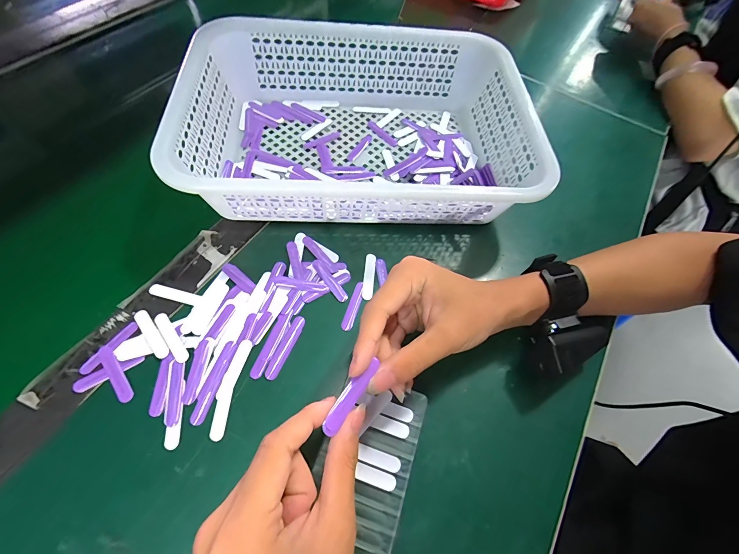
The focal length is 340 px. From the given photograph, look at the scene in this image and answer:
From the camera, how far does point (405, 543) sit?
236mm

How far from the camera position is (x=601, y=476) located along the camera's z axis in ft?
1.215

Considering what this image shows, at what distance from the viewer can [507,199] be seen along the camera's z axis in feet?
0.965

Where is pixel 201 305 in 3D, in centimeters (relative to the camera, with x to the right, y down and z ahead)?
(-15.2, 2.6, 30.1)

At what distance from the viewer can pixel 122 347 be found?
0.278 meters

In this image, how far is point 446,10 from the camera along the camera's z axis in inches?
25.48

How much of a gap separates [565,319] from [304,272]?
0.771ft

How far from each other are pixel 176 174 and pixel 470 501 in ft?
1.124

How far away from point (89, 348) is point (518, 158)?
17.33 inches

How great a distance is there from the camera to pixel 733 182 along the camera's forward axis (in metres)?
0.615

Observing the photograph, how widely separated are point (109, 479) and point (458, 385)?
27.1 centimetres

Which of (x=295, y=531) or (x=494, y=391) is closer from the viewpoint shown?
(x=295, y=531)

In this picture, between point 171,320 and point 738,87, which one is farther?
point 738,87

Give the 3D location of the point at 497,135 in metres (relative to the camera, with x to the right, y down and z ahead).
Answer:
(0.150, -0.167, 0.395)

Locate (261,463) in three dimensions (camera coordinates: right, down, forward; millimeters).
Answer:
(-53, 92, 164)

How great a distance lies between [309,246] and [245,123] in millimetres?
202

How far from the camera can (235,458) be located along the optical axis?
24.9cm

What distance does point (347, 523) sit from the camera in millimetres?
176

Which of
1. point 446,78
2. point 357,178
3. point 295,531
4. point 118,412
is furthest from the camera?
point 446,78

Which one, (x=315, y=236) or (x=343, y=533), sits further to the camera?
(x=315, y=236)

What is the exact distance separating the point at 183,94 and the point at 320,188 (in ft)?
0.590

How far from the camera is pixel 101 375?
0.268m

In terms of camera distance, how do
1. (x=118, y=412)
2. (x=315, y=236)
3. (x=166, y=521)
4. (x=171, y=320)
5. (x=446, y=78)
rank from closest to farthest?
1. (x=166, y=521)
2. (x=118, y=412)
3. (x=171, y=320)
4. (x=315, y=236)
5. (x=446, y=78)
